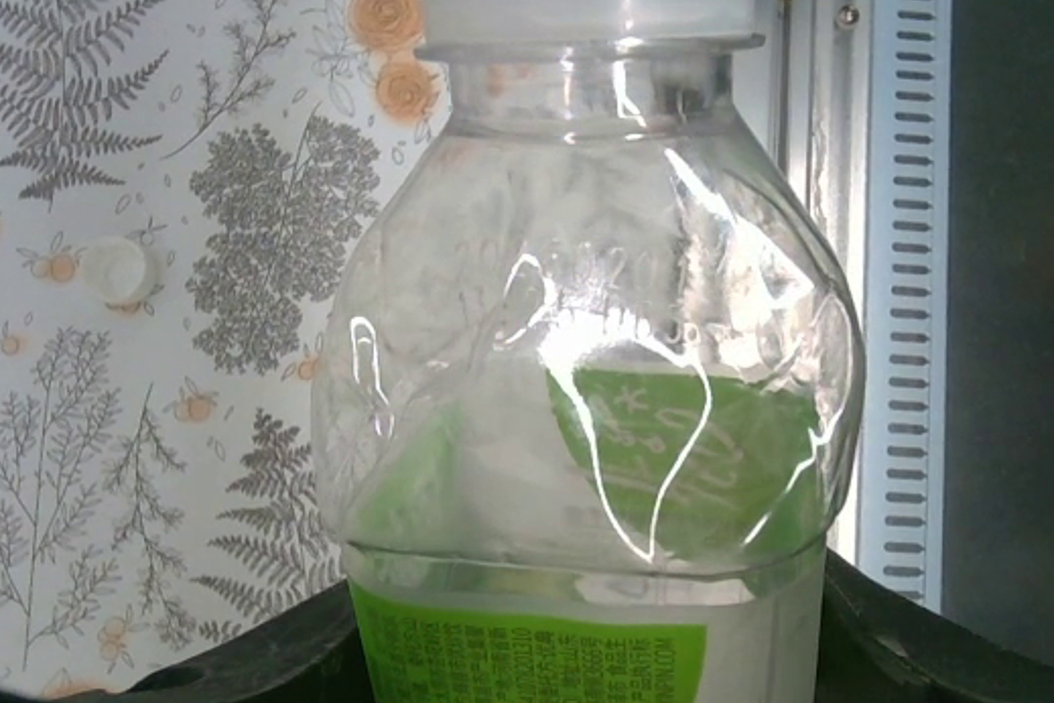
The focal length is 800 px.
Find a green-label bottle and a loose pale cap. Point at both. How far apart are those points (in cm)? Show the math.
Green-label bottle: pixel (577, 549), depth: about 6.8 cm
Loose pale cap: pixel (106, 271), depth: about 37.3 cm
Offset in the image plane: about 25.0 cm
Depth offset = 37.3 - 6.8 = 30.5 cm
Distance = sqrt(offset in the image plane^2 + depth offset^2) = sqrt(25.0^2 + 30.5^2) = 39.4 cm
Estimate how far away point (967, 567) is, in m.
0.372
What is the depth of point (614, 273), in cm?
7.0
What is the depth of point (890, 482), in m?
0.374
